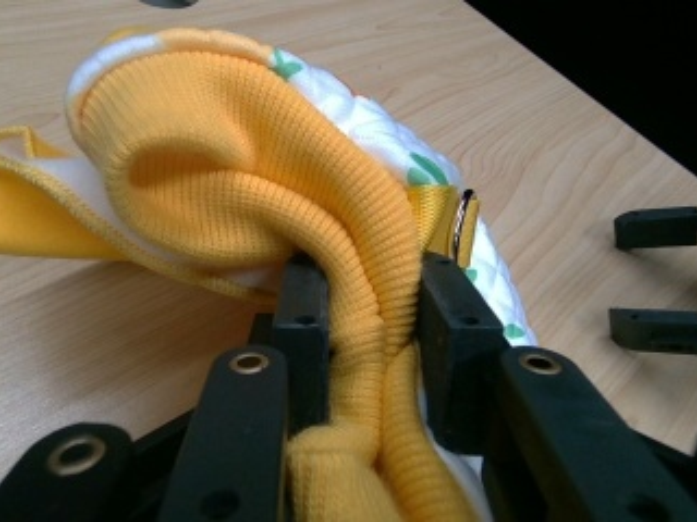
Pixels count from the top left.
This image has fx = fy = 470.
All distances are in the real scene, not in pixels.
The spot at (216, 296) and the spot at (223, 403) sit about 5.6 inches from each other.
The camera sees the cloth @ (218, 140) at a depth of 3.4 inches.
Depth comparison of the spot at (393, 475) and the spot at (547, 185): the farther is the spot at (547, 185).
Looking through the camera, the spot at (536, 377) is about 2.7 inches away.
